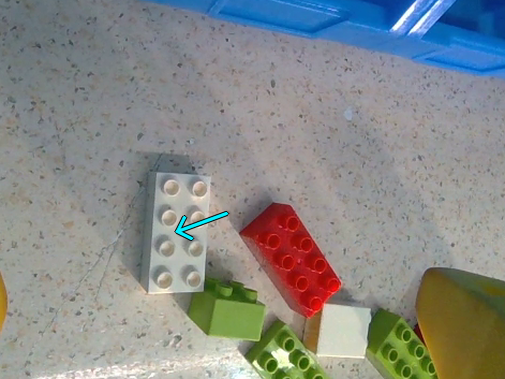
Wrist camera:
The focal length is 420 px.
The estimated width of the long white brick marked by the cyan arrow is 3.4 cm.
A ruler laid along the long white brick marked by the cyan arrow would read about 6.4 cm.
